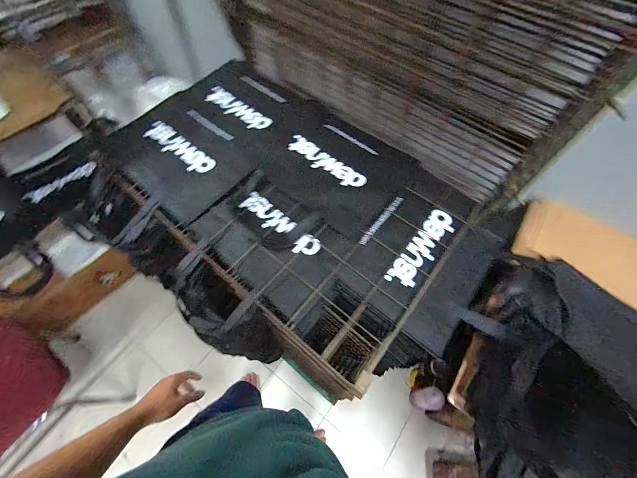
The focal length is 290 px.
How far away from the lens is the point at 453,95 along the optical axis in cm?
79.7

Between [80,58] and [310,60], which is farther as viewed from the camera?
[80,58]

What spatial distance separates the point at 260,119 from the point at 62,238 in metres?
1.310

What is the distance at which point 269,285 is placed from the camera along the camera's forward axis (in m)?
0.726

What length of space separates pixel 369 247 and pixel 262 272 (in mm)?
291

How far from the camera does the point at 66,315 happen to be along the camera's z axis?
5.297 feet

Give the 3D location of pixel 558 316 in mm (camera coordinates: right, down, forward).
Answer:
(563, 182, 673)

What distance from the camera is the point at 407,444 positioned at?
129.9 centimetres

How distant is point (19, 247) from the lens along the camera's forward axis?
4.501ft

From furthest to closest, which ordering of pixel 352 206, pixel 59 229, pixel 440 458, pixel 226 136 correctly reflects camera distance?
pixel 59 229 > pixel 440 458 > pixel 226 136 > pixel 352 206

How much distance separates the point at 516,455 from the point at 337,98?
1.077 metres

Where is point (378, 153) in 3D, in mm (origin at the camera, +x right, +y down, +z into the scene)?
(206, -292, 984)

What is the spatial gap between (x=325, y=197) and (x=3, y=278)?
5.570 ft

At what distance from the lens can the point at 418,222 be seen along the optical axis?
0.838 m

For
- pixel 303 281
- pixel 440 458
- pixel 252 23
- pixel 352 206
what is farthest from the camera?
pixel 440 458

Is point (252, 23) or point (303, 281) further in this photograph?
point (252, 23)

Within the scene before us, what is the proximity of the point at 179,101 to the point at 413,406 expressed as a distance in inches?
64.64

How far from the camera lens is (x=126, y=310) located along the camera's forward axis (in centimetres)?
164.5

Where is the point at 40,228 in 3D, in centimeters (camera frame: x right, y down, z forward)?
(-136.6, -4.9, 141.0)

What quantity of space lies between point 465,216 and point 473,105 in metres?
0.301

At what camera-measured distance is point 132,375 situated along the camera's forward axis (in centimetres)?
151.0

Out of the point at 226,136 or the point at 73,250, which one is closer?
the point at 226,136

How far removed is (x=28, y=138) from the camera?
1.399 m
